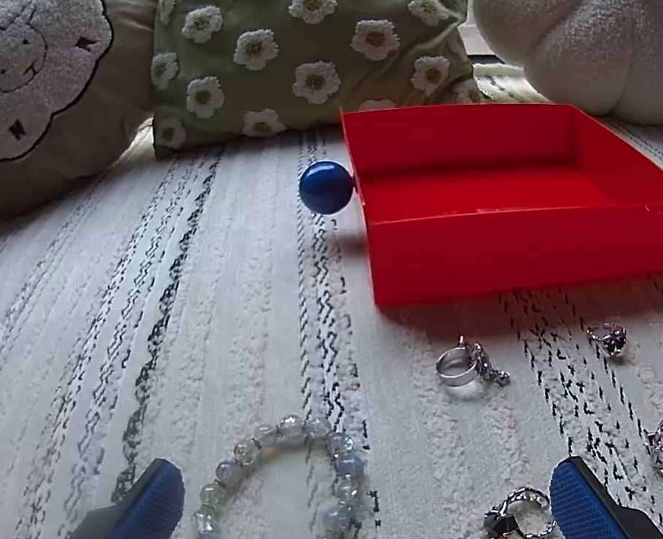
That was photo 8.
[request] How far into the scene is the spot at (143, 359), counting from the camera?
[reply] That's 230 millimeters.
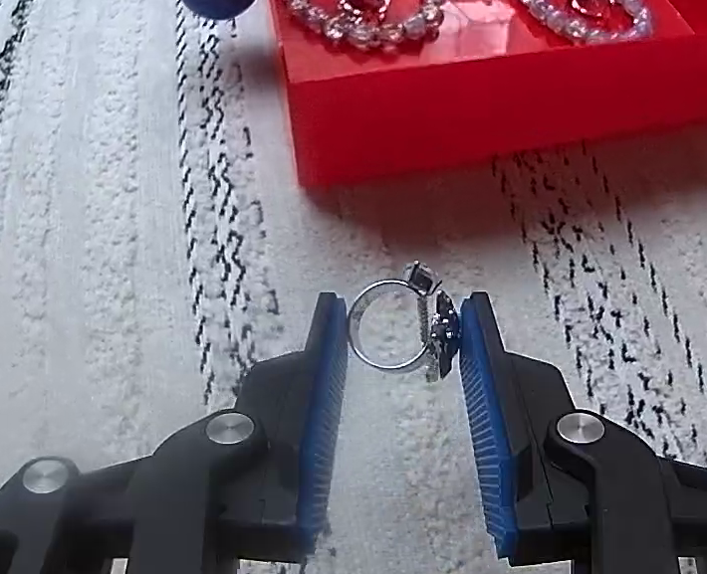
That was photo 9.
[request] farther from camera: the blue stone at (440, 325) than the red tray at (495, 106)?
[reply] no
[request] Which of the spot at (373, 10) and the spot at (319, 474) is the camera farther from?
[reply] The spot at (373, 10) is the more distant one.
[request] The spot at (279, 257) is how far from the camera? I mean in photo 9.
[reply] It's about 191 millimeters away.
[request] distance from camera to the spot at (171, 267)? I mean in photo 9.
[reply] Its depth is about 190 millimeters.
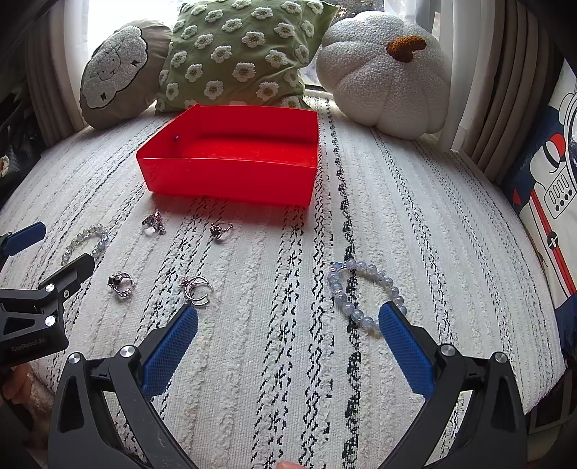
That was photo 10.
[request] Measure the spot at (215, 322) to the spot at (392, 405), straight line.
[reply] approx 148 millimeters
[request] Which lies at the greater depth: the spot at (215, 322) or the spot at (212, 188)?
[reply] I think the spot at (212, 188).
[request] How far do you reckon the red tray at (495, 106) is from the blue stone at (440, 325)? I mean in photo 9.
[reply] Best guess: 87 millimeters.
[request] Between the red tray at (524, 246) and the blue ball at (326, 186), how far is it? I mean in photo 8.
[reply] The distance is about 122 millimeters.
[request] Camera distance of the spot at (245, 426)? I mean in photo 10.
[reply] I'd say 105 millimeters.
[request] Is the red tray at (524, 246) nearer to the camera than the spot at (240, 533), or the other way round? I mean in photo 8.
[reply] The spot at (240, 533) is closest.
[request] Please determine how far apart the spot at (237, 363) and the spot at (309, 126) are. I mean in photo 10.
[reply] Looks like 327 millimeters.
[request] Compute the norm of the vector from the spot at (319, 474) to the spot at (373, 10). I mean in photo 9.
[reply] Straight line: 209 millimeters.
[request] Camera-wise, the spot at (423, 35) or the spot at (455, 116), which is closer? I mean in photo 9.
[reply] The spot at (455, 116) is nearer the lens.
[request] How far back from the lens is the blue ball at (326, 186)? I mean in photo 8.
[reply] Close to 273 millimeters.
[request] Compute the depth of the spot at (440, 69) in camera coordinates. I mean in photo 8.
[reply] Roughly 420 millimeters.
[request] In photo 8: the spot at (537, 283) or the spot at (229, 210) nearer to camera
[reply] The nearer one is the spot at (537, 283).
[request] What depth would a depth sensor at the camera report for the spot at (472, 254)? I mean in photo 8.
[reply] 212 millimeters from the camera.
